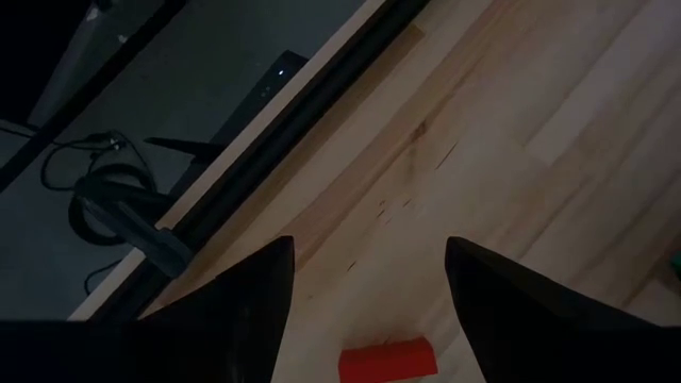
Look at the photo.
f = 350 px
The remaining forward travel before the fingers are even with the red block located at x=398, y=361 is 7.0 centimetres.
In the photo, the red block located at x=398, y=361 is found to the right of the gripper.
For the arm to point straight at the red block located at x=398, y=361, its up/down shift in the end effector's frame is 11.6 centimetres down.
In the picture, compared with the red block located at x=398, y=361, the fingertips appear higher.
